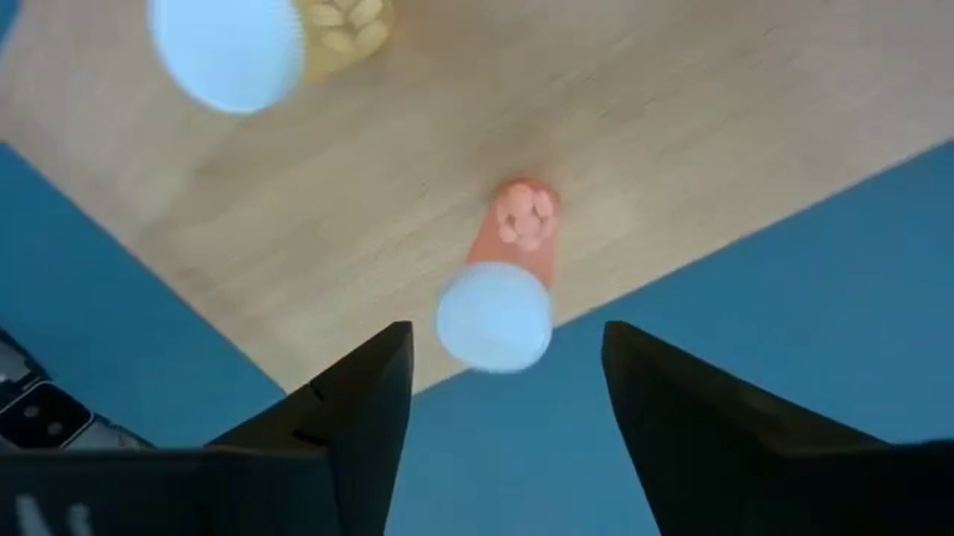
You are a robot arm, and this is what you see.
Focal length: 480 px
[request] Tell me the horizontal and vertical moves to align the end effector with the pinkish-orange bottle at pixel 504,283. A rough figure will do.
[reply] 4 mm to the left and 15 mm up
